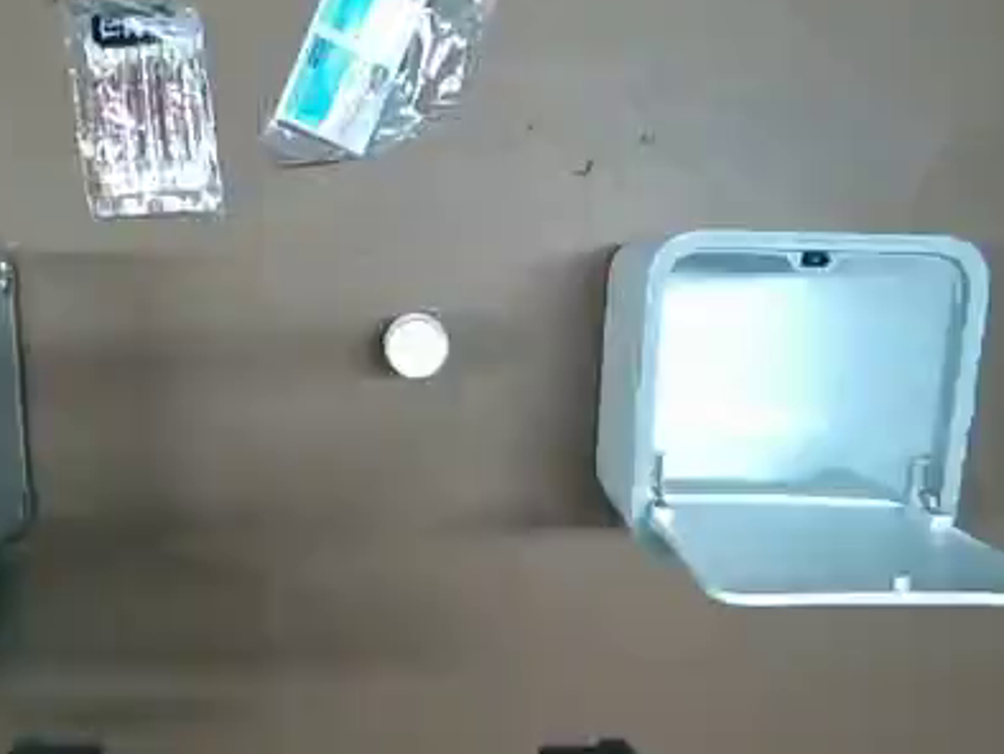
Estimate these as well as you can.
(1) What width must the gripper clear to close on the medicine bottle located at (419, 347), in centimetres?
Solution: 3.2
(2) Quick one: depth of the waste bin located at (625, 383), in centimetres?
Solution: 48.2
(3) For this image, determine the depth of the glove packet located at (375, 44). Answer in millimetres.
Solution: 518
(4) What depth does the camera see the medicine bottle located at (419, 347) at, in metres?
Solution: 0.494
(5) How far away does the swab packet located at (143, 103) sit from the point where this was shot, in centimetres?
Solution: 52.6
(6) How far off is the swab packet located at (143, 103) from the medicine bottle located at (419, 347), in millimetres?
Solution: 202
